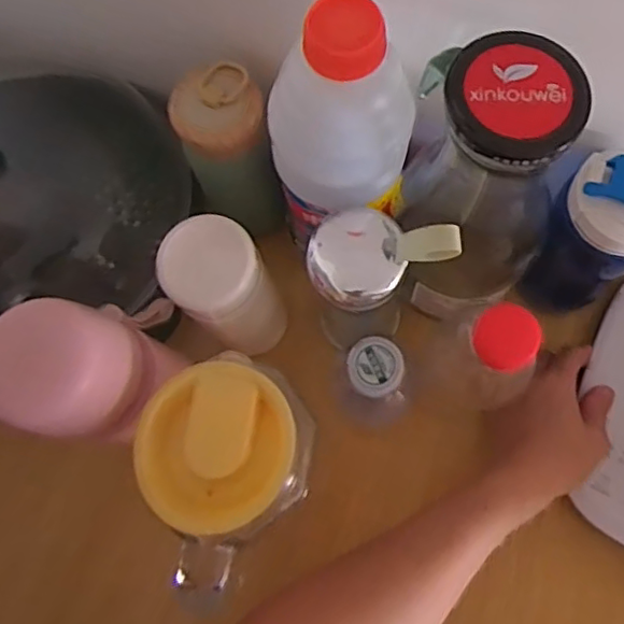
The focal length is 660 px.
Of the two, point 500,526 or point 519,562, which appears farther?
point 519,562

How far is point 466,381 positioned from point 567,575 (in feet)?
0.497

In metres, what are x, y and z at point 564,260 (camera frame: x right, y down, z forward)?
(0.177, -0.037, 0.449)

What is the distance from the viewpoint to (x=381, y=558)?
0.412 m

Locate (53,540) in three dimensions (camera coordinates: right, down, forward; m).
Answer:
(-0.189, 0.162, 0.545)

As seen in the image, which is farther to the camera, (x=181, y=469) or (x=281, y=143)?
(x=281, y=143)

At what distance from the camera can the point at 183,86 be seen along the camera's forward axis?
415mm

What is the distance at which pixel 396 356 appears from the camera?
1.259 ft

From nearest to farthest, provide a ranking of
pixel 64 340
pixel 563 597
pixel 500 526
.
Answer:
1. pixel 64 340
2. pixel 500 526
3. pixel 563 597

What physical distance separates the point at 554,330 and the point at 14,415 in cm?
40.2

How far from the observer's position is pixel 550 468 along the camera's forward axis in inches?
17.14

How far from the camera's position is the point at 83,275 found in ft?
1.541

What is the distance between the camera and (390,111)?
1.093ft

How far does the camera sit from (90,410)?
0.323m

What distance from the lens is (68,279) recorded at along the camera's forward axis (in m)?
0.469

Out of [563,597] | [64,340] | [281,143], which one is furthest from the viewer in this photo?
[563,597]

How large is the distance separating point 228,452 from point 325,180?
0.511 ft

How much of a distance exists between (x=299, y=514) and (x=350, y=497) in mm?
39

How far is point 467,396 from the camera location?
536mm

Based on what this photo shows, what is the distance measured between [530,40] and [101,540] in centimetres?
45.8

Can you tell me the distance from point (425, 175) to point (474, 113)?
0.108 m

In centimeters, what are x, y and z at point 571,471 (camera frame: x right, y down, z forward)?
(16.9, 9.9, 43.7)

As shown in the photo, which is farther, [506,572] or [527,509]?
[506,572]
